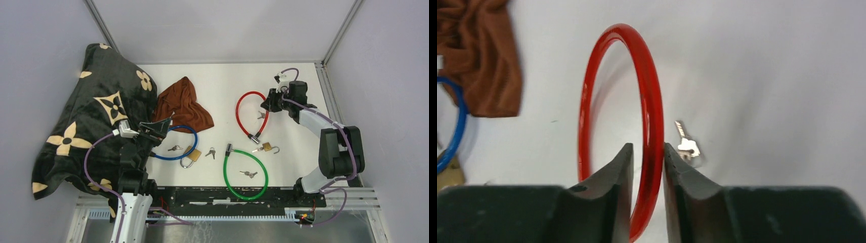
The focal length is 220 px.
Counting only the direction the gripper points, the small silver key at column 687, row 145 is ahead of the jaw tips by four centimetres.
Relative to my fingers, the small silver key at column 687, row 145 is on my right.
